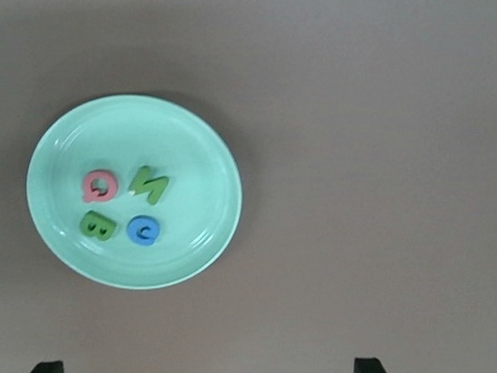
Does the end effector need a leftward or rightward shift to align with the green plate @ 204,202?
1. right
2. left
2.
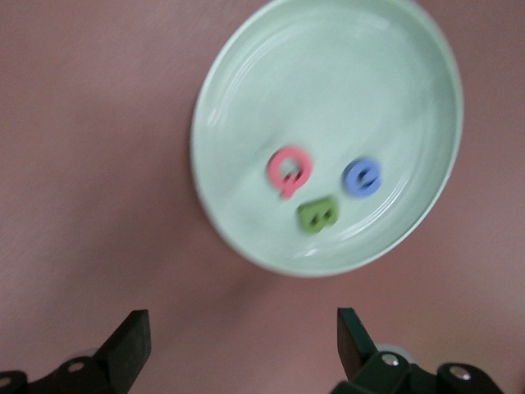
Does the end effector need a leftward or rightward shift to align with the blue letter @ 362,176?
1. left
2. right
2.
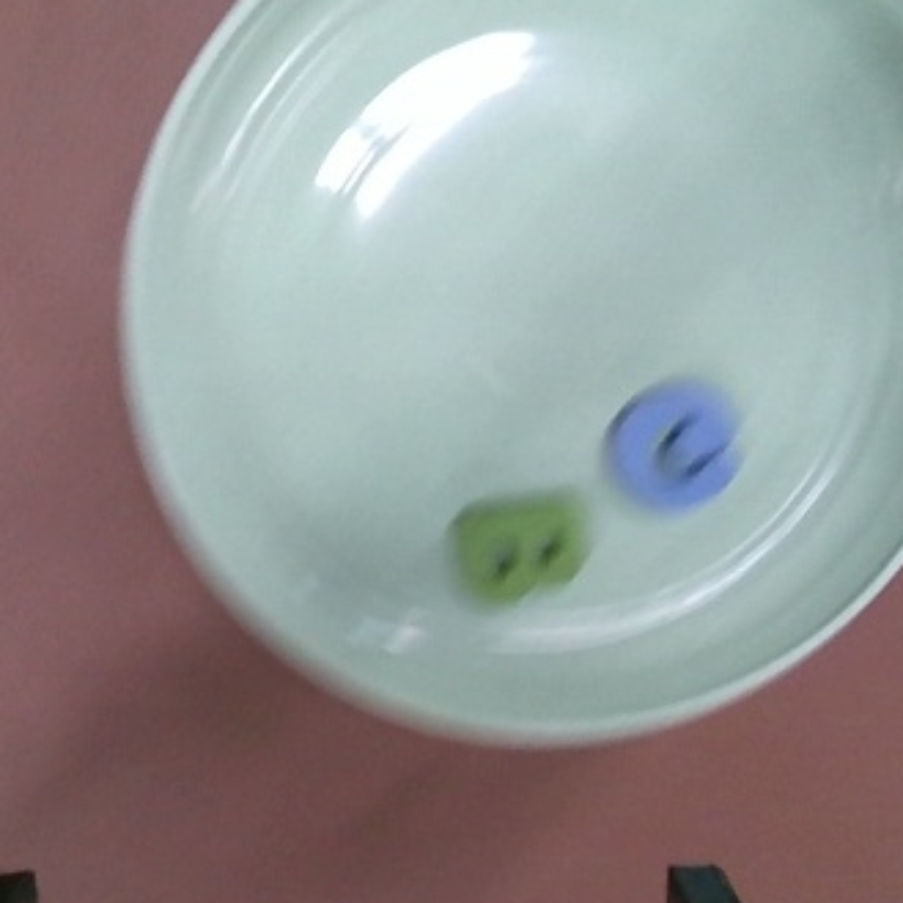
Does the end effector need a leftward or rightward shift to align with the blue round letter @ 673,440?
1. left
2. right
2.
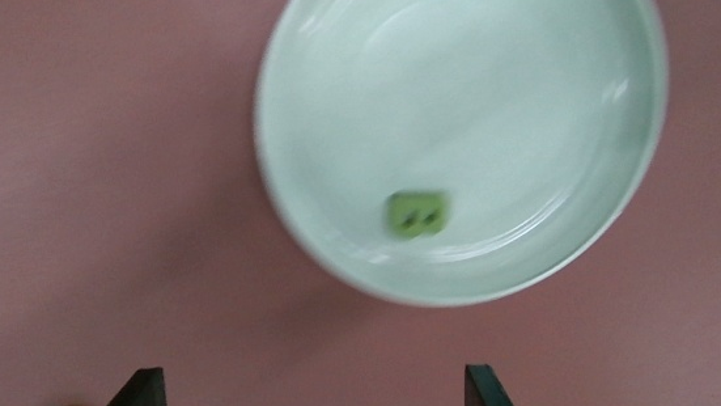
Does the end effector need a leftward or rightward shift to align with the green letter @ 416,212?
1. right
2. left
1.
